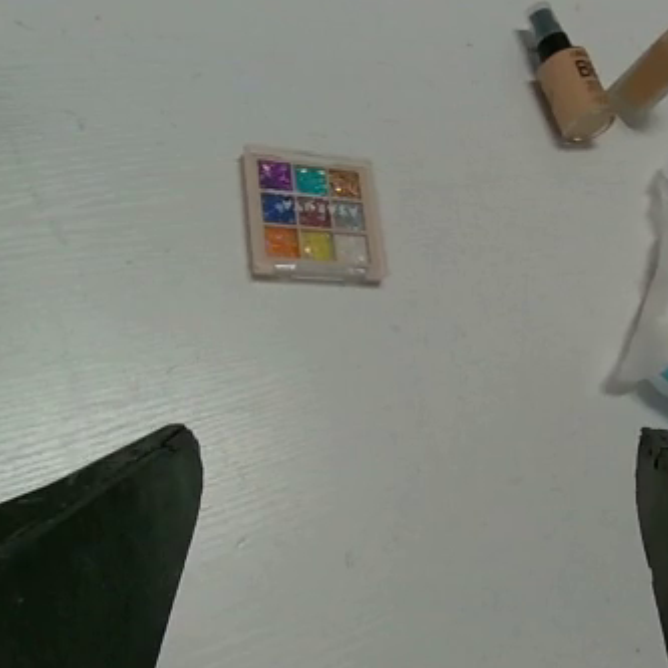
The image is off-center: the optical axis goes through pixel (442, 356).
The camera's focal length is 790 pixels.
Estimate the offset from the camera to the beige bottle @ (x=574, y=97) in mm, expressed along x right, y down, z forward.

[85, -167, 505]

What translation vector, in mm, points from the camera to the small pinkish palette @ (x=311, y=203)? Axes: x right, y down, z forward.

[-68, -80, 413]

